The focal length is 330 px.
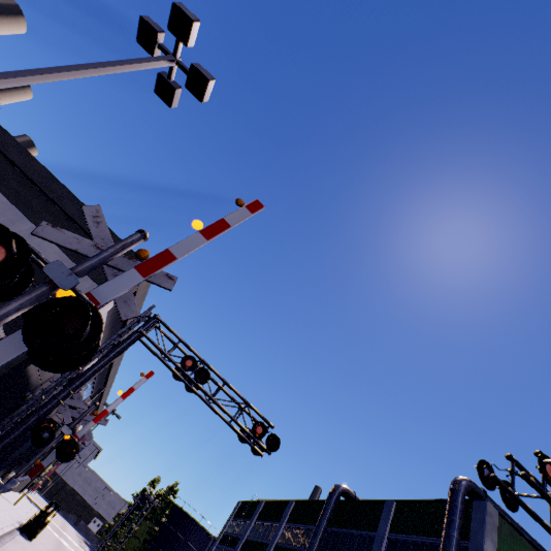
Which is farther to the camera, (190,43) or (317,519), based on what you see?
(317,519)

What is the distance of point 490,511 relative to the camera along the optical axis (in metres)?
19.7

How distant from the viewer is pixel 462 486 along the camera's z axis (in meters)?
20.9

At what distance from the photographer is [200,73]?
8214 millimetres

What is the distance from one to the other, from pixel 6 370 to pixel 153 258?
12.2 m

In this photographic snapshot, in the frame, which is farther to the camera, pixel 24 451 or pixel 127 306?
pixel 24 451

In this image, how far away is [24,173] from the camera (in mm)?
17269

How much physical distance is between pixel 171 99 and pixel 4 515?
93.4ft

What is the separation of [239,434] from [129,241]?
12.7 m

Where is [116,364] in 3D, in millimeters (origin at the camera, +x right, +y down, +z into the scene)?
(-13289, 7368, 28836)

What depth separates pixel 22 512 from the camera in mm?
31079

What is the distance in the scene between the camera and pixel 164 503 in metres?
61.8

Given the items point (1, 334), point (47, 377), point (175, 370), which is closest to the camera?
point (1, 334)

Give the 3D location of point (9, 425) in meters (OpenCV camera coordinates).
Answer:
(-9.04, 5.08, 12.03)

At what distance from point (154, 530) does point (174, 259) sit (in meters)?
73.0

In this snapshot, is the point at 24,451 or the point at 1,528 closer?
the point at 1,528

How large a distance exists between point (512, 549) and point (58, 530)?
55.2 meters

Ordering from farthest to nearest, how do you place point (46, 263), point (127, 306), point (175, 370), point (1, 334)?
point (175, 370) > point (1, 334) > point (127, 306) > point (46, 263)

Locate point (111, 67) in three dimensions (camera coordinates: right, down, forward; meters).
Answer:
(-3.55, -4.56, 7.17)

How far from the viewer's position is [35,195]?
56.2 feet

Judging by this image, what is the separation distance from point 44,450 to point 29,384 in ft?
16.9

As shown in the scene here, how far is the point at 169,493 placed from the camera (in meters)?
63.1

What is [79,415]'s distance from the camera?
1414 centimetres
